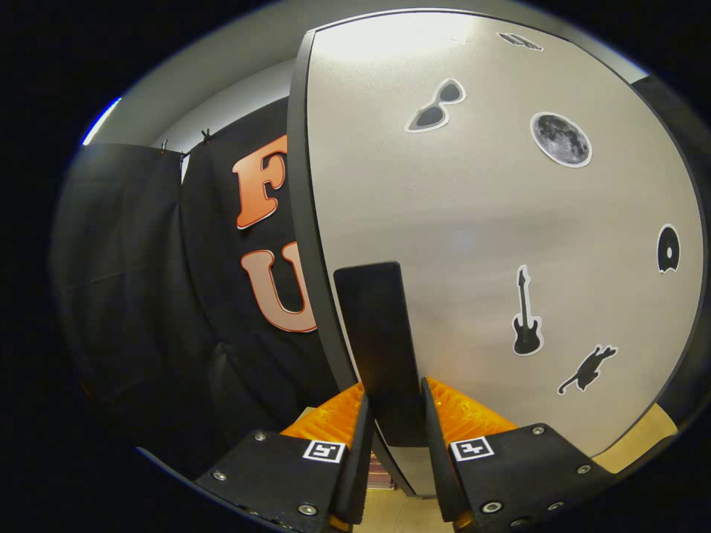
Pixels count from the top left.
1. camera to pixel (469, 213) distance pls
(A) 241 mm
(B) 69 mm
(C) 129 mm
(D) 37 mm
C
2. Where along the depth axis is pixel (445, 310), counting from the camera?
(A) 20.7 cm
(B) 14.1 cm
B
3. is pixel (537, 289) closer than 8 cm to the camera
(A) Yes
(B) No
B
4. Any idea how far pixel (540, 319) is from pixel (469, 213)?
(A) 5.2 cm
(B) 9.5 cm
B
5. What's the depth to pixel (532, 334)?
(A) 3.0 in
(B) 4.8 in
B
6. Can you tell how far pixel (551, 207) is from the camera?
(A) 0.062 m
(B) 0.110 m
B
